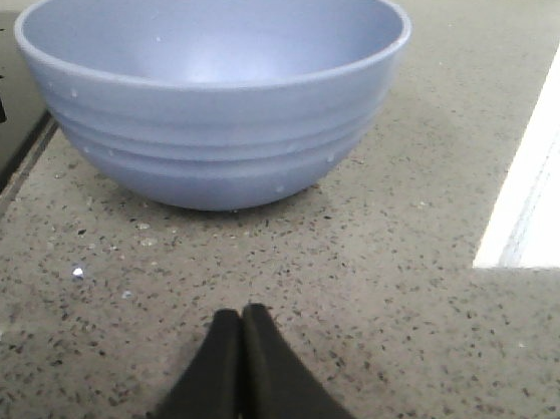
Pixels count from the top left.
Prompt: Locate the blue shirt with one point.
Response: I can't find the blue shirt in this picture.

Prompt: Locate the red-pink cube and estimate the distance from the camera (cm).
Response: There isn't a red-pink cube in this view.

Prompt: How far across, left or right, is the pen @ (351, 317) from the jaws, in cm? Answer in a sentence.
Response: There isn't a pen in this view.

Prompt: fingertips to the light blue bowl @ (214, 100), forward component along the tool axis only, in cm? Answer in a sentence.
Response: That'd be 4.3 cm.

